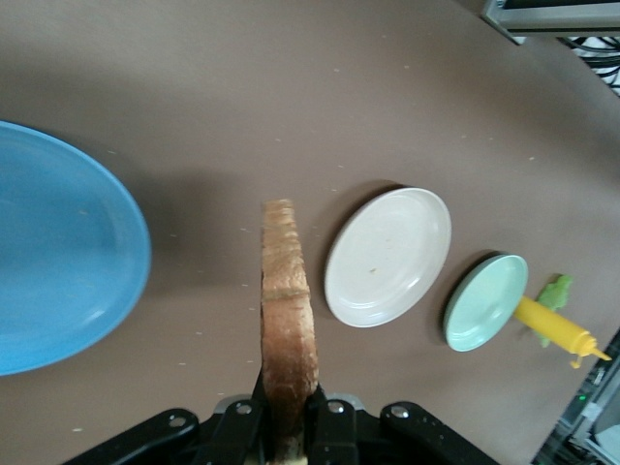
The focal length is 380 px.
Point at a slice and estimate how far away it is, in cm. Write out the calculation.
Position in the image: (288, 310)
Opposite edges: (261, 332), (314, 332)
Apparent size = 314 - 261 = 53 px
True size ≈ 1.7 cm
Distance from the camera = focal length × true size / apparent size = 380 × 1.7 / 53 = 12.2 cm
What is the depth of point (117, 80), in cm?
27.1
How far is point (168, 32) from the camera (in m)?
0.27
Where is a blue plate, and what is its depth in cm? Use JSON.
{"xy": [58, 262], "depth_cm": 29.5}
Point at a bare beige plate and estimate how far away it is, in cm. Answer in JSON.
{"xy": [387, 255], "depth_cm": 49.2}
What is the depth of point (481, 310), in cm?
69.6
